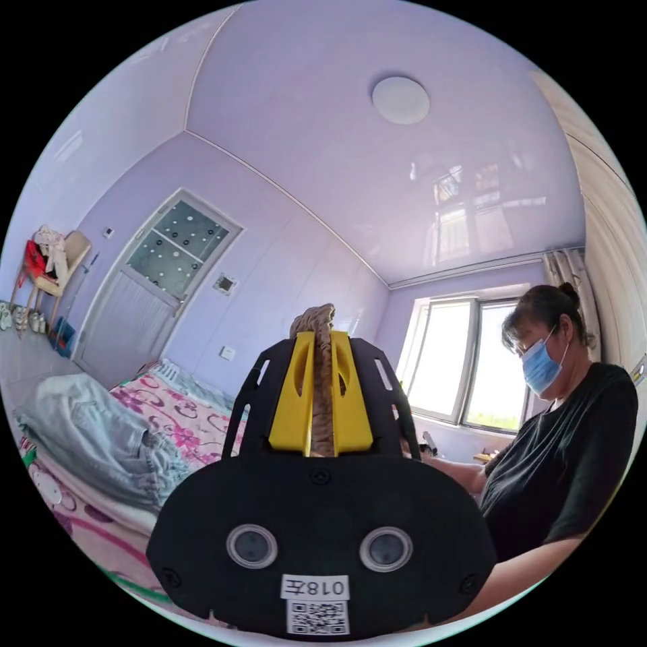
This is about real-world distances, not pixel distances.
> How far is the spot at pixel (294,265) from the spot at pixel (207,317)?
Somewhere around 1.089 meters.
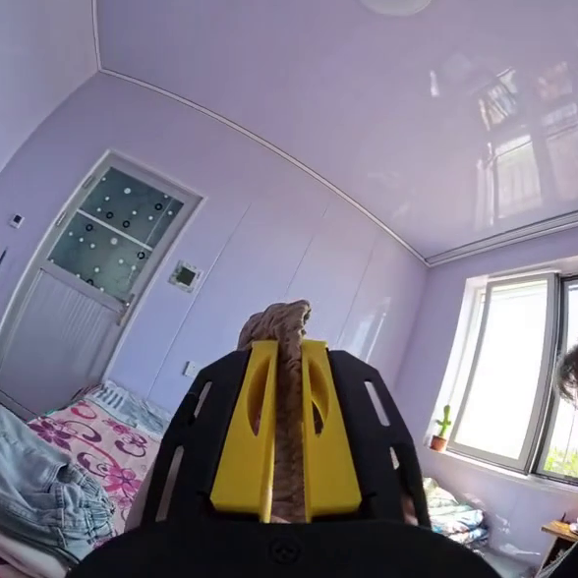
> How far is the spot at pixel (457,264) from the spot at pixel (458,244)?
Somewhere around 0.214 meters.
